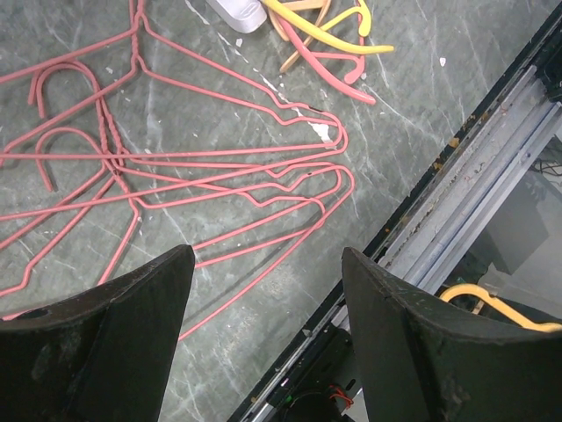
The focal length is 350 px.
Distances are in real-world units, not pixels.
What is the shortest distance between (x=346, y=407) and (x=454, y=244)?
237mm

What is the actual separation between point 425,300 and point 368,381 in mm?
42

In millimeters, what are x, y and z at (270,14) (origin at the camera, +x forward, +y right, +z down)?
(339, -10, -197)

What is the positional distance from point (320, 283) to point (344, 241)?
5.5 centimetres

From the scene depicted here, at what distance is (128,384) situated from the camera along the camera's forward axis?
0.094 metres

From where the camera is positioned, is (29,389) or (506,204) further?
(506,204)

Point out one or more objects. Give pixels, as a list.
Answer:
- yellow hanger (321,32)
- pink wire hangers (175,168)

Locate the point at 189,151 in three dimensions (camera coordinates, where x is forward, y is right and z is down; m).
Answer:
(0.346, -0.092, -0.062)

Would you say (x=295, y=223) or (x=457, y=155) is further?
(x=457, y=155)

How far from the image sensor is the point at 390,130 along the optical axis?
398 mm

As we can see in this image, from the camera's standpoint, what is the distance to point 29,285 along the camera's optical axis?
1.050 feet

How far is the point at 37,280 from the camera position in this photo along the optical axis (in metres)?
0.321

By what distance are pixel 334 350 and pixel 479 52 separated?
40.1 centimetres

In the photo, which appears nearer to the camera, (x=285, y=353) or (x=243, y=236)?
(x=243, y=236)

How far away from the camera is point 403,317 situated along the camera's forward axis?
8.4cm

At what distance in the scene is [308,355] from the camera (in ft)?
1.284

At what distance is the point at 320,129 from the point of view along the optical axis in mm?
378

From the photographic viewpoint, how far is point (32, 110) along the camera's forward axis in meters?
0.311
